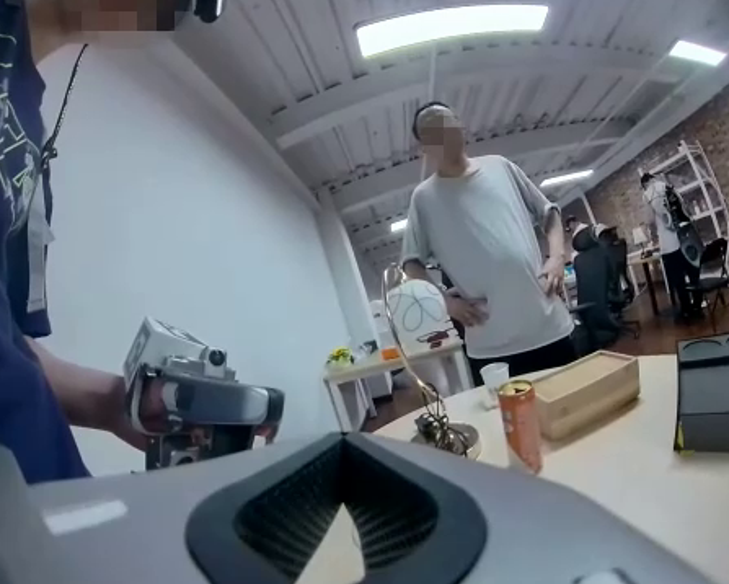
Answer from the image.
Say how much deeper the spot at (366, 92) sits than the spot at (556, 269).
119.3cm

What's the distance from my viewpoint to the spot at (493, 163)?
91.4cm

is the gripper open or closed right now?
Can't tell, jaws aren't clearly visible

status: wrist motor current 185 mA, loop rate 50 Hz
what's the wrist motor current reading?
185 mA

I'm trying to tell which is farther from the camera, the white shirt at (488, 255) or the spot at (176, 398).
the white shirt at (488, 255)

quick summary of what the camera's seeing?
An office with a man in a pale T-shirt standing behind a round table, another person at left holding a handheld device, and desks and chairs in the background.

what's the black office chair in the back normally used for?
It's for sitting on while working at a desk.

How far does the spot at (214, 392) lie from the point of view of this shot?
13.8cm

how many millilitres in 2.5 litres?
2500 mL

